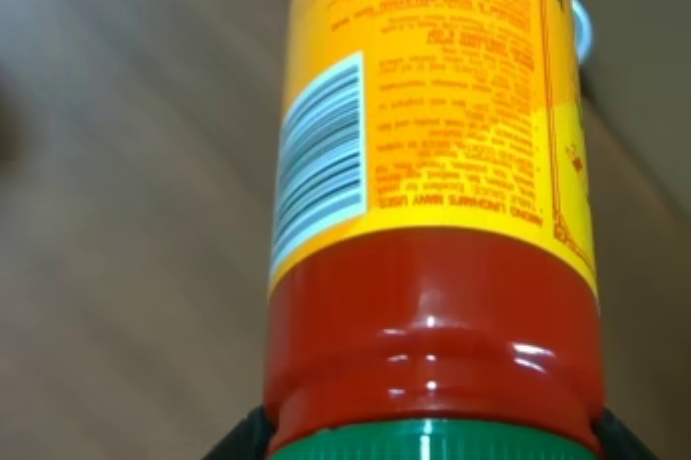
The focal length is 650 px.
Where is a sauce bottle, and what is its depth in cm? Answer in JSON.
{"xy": [436, 388], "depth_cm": 6.7}
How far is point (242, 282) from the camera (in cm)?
34.3
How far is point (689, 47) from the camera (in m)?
0.40
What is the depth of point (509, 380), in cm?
6.9
